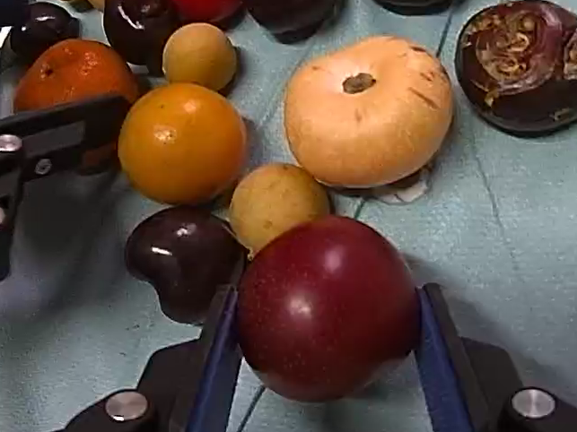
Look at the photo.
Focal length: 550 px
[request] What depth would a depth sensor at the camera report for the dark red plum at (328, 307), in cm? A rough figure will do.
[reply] 10
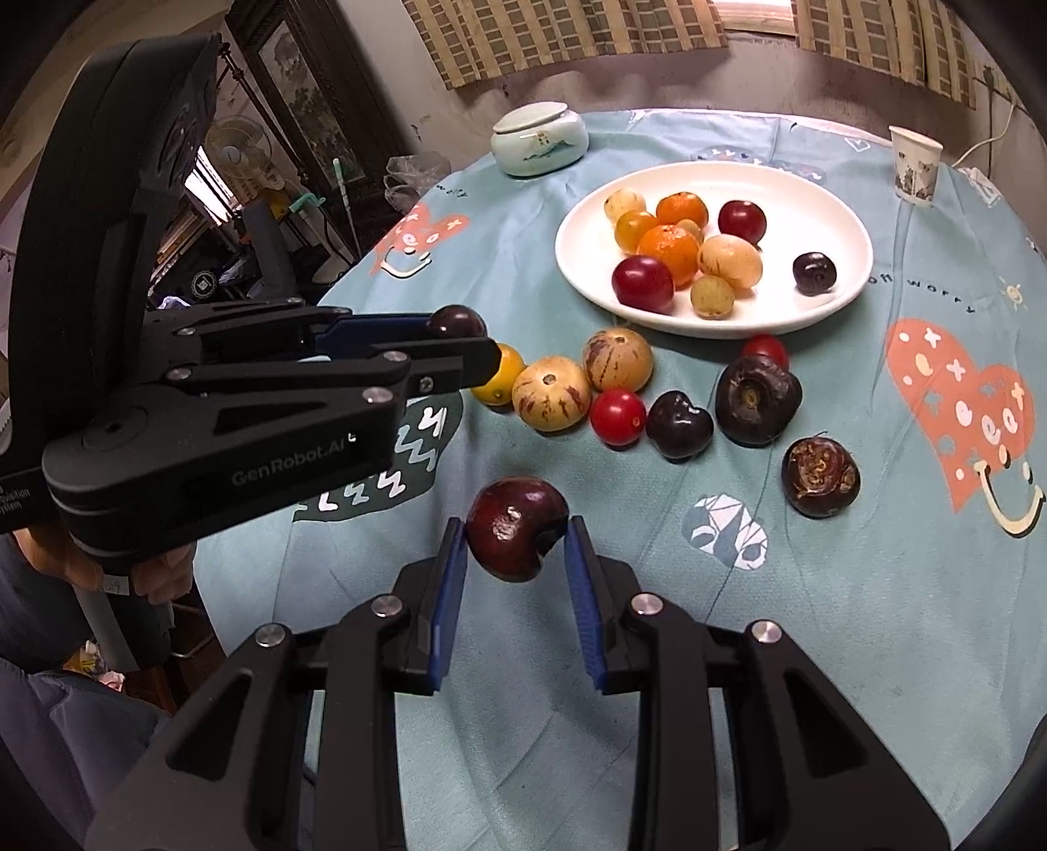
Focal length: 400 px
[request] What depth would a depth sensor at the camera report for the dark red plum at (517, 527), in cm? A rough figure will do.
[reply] 12
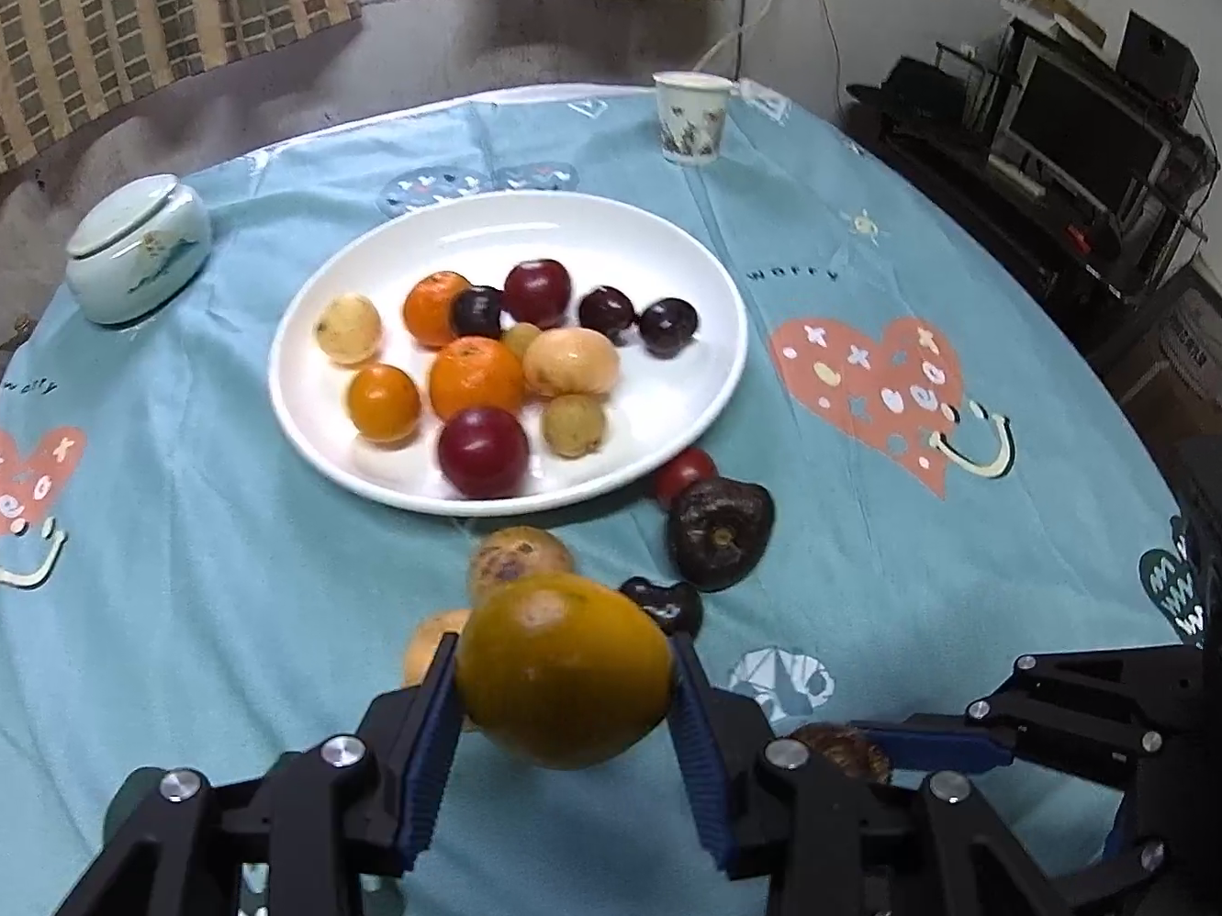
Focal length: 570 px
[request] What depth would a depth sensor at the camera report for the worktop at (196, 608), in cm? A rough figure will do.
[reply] 22
